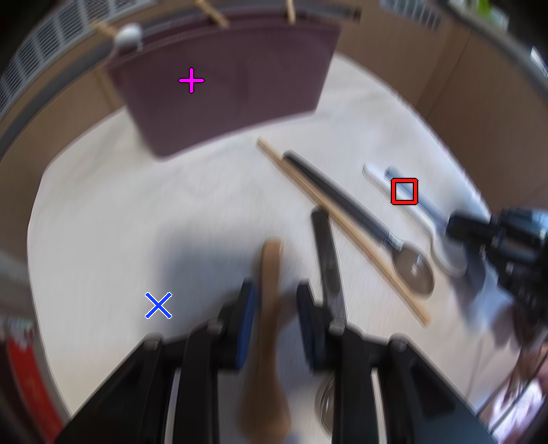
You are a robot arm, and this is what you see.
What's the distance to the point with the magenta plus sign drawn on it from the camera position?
I'd estimate 10.9 centimeters.
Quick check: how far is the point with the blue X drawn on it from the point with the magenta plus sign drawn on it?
Approximately 15.5 centimeters.
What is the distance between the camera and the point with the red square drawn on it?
That's 16.1 centimeters.
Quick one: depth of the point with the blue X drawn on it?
It's roughly 11.9 centimeters from the lens.
